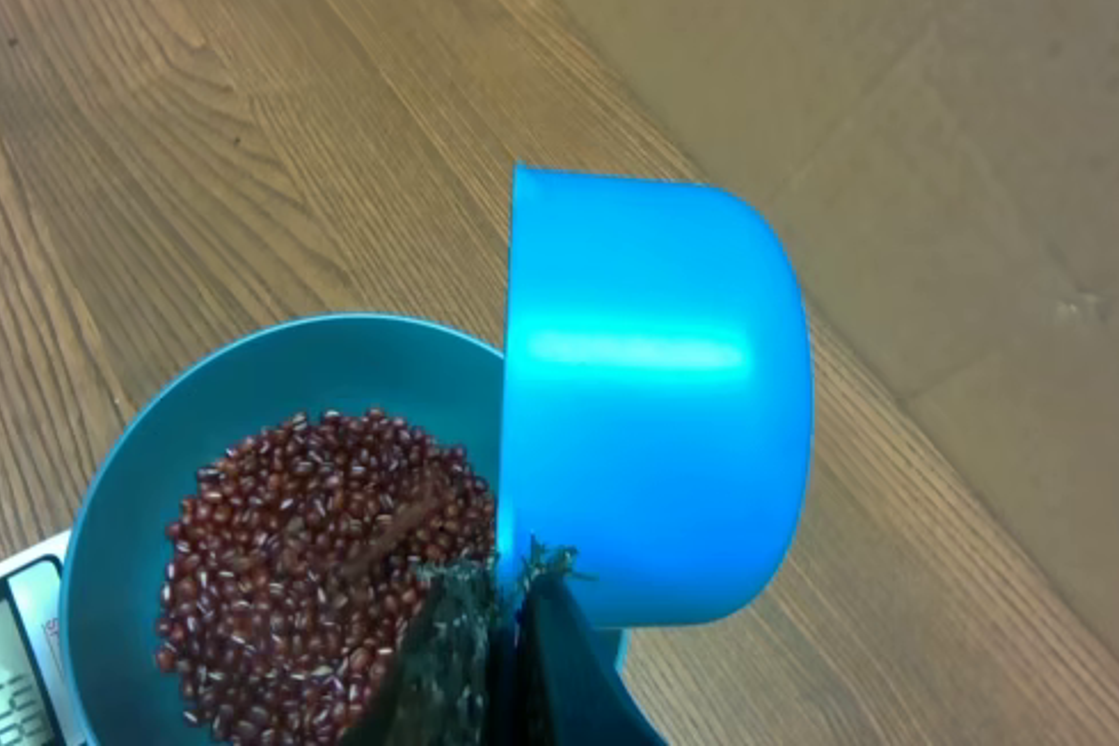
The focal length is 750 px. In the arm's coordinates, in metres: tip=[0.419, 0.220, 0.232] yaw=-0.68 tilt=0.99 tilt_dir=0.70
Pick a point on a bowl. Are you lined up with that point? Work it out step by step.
Bowl: at (339, 360)
Where the gripper would land, going straight down: (364, 705)
Offset right in the image ≈ -0.024 m
Offset up in the image ≈ 0.112 m
Image right, in the arm's axes = (cos(yaw), sin(yaw)) = (cos(-0.68), sin(-0.68)) = (0.778, -0.629)
Image up, in the arm's axes = (-sin(yaw), cos(yaw)) = (0.629, 0.778)
Move = offset right × image right + offset up × image up = -0.024 × (0.778, -0.629) + 0.112 × (0.629, 0.778) = (0.052, 0.102) m
Goal = tip + move = (0.419, 0.220) + (0.052, 0.102) = (0.471, 0.322) m
Distance to move = √(0.052² + 0.102²) = 0.114 m
Lined up (within 0.02 m)? 0.114 ≥ 0.02, so no
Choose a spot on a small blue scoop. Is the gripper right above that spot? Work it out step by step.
Small blue scoop: at (655, 410)
Where the gripper would land, going straight down: (364, 705)
Offset right in the image ≈ 0.014 m
Offset up in the image ≈ 0.022 m
Image right, in the arm's axes = (cos(yaw), sin(yaw)) = (cos(-0.68), sin(-0.68)) = (0.778, -0.629)
Image up, in the arm's axes = (-sin(yaw), cos(yaw)) = (0.629, 0.778)
Move = offset right × image right + offset up × image up = 0.014 × (0.778, -0.629) + 0.022 × (0.629, 0.778) = (0.025, 0.008) m
Goal = tip + move = (0.419, 0.220) + (0.025, 0.008) = (0.444, 0.228) m
Distance to move = √(0.025² + 0.008²) = 0.026 m
Lined up (within 0.02 m)? 0.026 ≥ 0.02, so no
